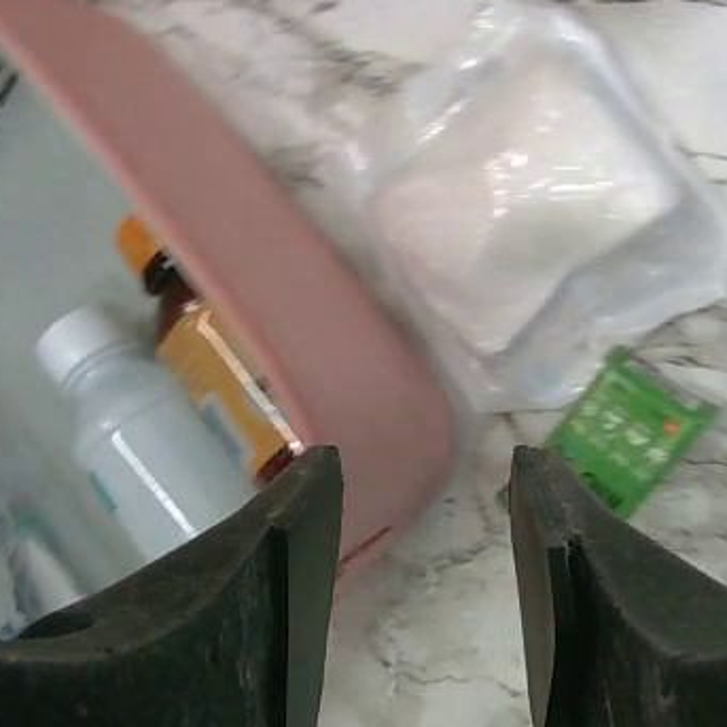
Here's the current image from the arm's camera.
- gripper pushed 30 mm where it points... still short of the green packet located at (632, 424)? Return JSON.
- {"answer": true}
- gripper pushed 100 mm where it points... still short of the white bottle located at (147, 450)? Return JSON.
- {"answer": false}
- The green packet located at (632, 424) — left of the gripper or not? Return JSON.
- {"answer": false}
- Which way should the end effector shift to line up with the white bottle located at (147, 450), left or right? Return JSON.
- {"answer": "left"}
